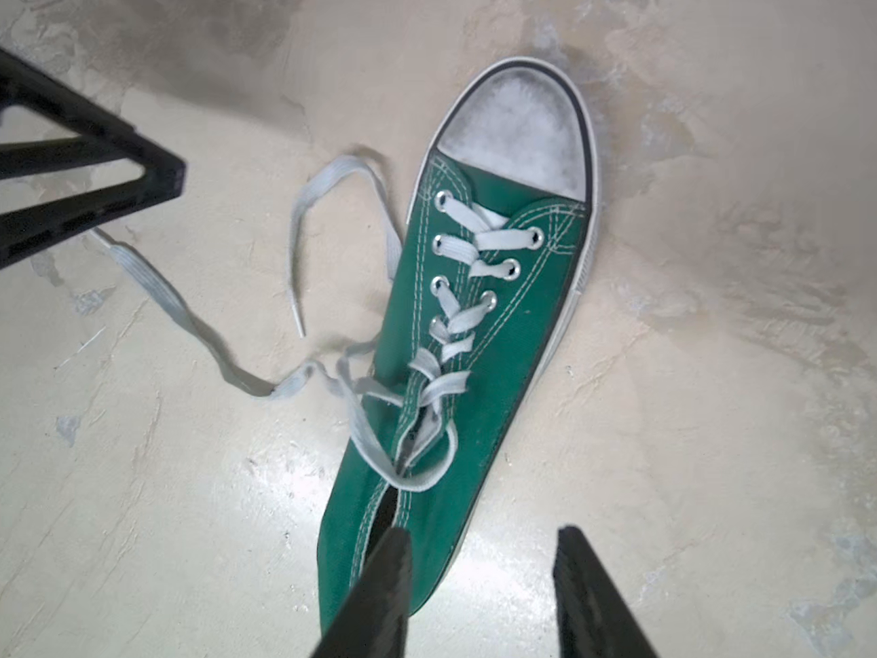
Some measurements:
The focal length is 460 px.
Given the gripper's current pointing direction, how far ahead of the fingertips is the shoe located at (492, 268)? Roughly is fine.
5 inches
